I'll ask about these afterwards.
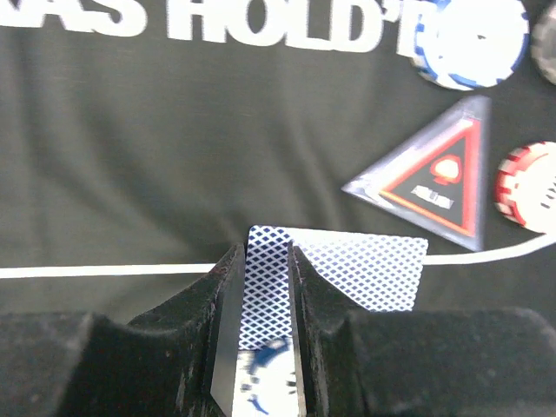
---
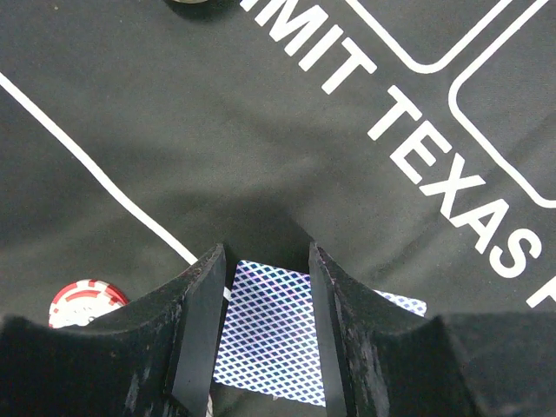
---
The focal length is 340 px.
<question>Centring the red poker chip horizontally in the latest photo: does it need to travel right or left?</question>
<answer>Right.</answer>
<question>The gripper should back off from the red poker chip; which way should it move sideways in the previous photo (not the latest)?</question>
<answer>Left.</answer>
